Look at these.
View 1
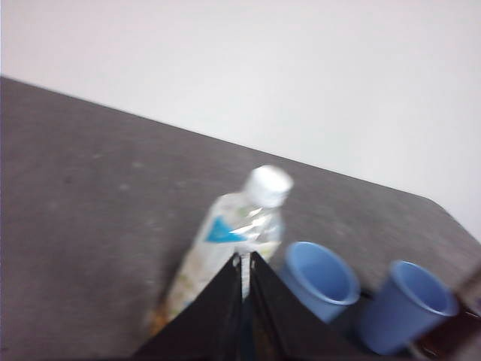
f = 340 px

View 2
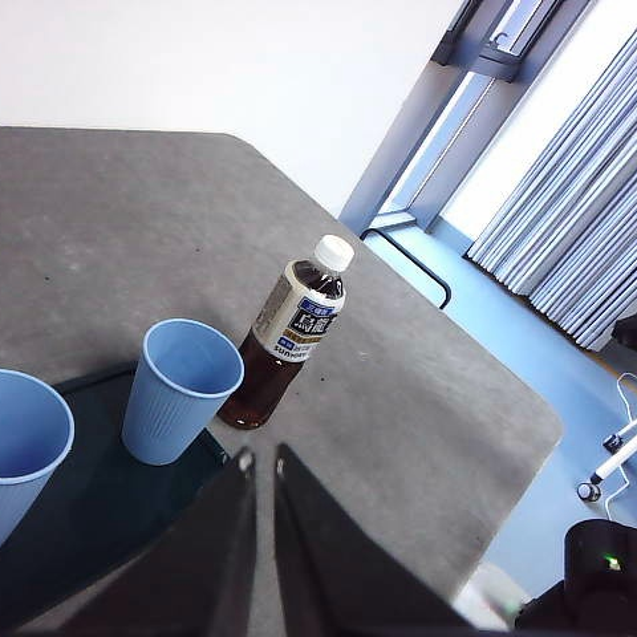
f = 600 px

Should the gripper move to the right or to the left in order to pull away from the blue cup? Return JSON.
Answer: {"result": "right"}
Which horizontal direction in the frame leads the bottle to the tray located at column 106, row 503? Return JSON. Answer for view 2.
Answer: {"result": "left"}
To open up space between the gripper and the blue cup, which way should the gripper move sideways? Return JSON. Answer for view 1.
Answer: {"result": "left"}
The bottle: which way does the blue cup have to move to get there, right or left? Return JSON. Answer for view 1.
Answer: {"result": "left"}
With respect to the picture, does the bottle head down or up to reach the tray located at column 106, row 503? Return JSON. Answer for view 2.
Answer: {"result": "down"}
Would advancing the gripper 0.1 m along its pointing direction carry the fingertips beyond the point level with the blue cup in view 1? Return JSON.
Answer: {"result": false}
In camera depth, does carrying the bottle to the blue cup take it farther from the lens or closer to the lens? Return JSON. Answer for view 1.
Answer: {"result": "farther"}
